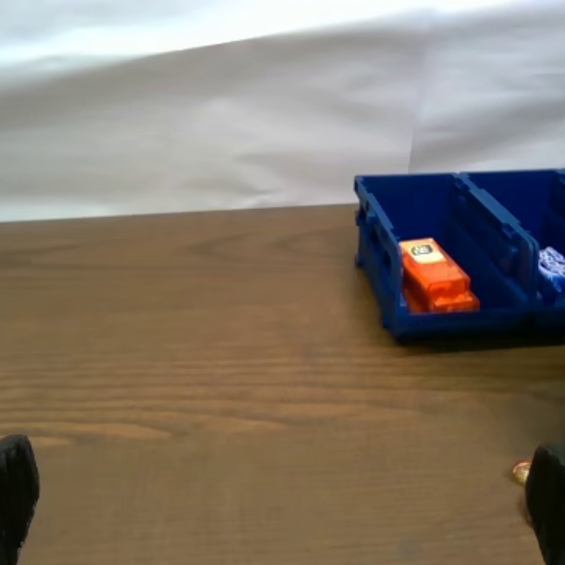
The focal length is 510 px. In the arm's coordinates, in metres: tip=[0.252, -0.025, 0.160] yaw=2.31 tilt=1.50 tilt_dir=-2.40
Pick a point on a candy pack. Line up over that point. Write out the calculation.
Candy pack: pixel (437, 275)
Spot straight below the gripper: below the picture
Gap right in the picture ≈ 0.108 m
Gap up in the picture ≈ 0.287 m
Picture right, in the arm's axes = (cos(yaw), sin(yaw)) = (cos(2.31), sin(2.31)) = (-0.674, 0.739)
Picture up, in the arm's axes = (-sin(yaw), cos(yaw)) = (-0.739, -0.674)
Move = gap right * picture right + gap up * picture up = 0.108 * (-0.674, 0.739) + 0.287 * (-0.739, -0.674) = (-0.285, -0.114) m
Target = tip + move = (0.252, -0.025) + (-0.285, -0.114) = (-0.033, -0.139) m
Length of the move = sqrt((-0.285)^2 + (-0.114)^2) = 0.307 m
Lined up to begin with (within 0.02 m)? 0.307 >= 0.02, so no
